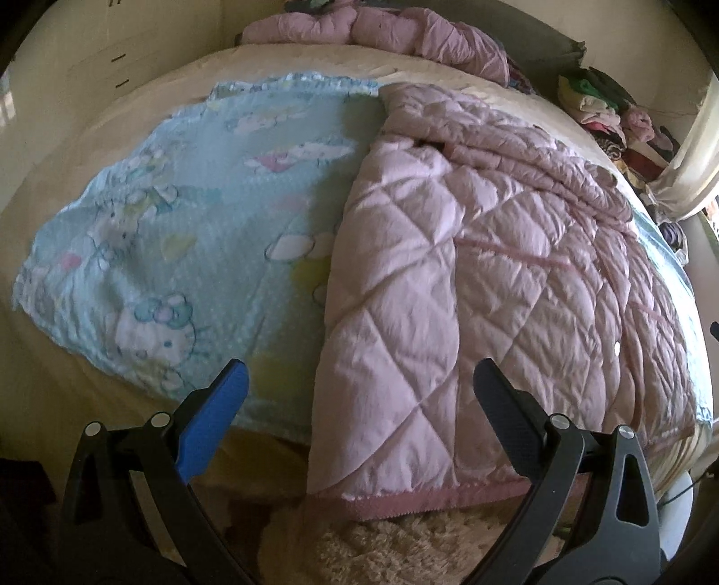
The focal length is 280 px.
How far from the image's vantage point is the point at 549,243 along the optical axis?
0.22 meters

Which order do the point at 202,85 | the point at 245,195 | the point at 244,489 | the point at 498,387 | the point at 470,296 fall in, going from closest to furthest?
the point at 498,387
the point at 244,489
the point at 470,296
the point at 245,195
the point at 202,85

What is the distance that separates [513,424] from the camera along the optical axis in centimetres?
7.2

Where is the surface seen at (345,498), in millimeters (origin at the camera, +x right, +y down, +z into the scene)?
(-6, 98, 105)

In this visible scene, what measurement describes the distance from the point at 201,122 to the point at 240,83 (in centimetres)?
14.6

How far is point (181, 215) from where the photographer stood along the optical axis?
0.667 ft

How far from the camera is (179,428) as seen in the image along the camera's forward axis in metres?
0.06

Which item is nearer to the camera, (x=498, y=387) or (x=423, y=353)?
(x=498, y=387)

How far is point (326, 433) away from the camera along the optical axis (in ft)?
0.39

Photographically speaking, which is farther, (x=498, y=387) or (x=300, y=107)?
(x=300, y=107)

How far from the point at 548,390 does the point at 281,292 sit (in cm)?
19.0

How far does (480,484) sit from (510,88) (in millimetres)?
1631

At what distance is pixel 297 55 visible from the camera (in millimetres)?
711

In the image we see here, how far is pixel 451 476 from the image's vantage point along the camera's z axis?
0.12 meters

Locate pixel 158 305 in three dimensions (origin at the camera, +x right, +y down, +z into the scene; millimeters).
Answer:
(-146, 10, 163)

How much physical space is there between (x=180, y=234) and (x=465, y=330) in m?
0.23

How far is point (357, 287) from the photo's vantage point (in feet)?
0.52

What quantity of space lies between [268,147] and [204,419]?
0.31 m

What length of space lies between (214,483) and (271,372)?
0.265 ft

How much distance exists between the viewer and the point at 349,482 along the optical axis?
10.6cm

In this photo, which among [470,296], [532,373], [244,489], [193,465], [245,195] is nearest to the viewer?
[193,465]

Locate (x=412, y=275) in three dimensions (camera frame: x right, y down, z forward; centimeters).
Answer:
(3.1, -1.0, 16.0)

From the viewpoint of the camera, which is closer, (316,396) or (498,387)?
(498,387)
